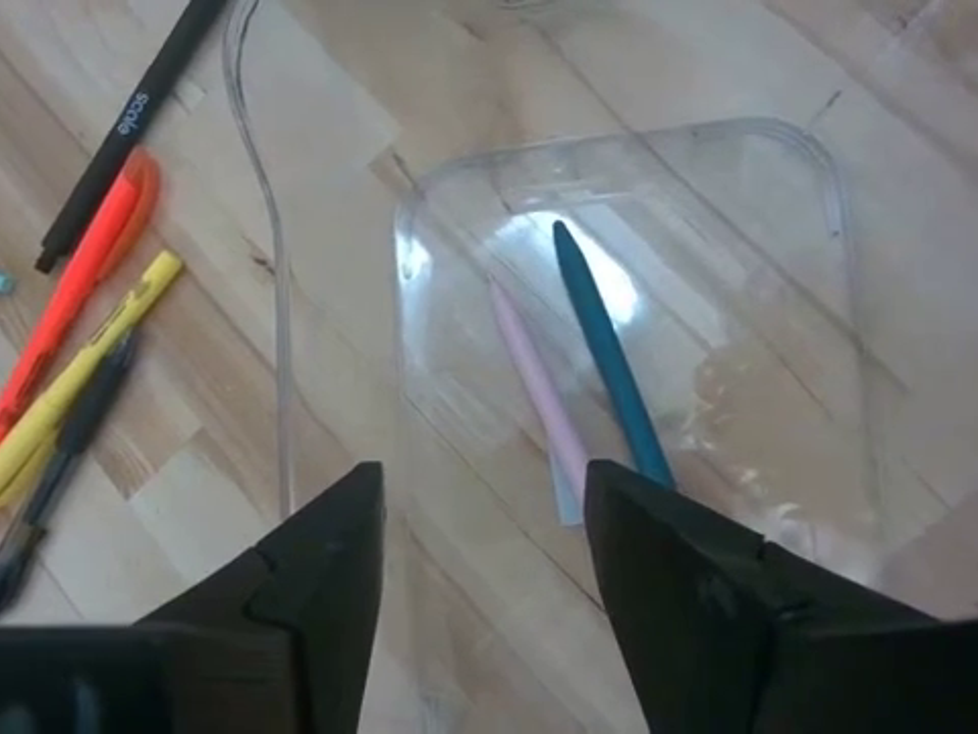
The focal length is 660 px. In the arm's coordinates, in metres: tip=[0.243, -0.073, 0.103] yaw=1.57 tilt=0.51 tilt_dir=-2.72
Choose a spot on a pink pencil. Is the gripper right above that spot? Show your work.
Pink pencil: at (538, 390)
Where the gripper would land: (531, 460)
Error right in the image ≈ 0.003 m
Error up in the image ≈ 0.023 m
Image right, in the arm's axes = (cos(yaw), sin(yaw)) = (cos(1.57), sin(1.57)) = (0.001, 1.000)
Image up, in the arm's axes = (-sin(yaw), cos(yaw)) = (-1.000, 0.001)
Move = error right × image right + error up × image up = 0.003 × (0.001, 1.000) + 0.023 × (-1.000, 0.001) = (-0.023, 0.003) m
New position = tip + move = (0.243, -0.073) + (-0.023, 0.003) = (0.220, -0.070) m
Length of the move = √((-0.023)² + 0.003²) = 0.023 m
Lined up (within 0.02 m)? 0.023 ≥ 0.02, so no
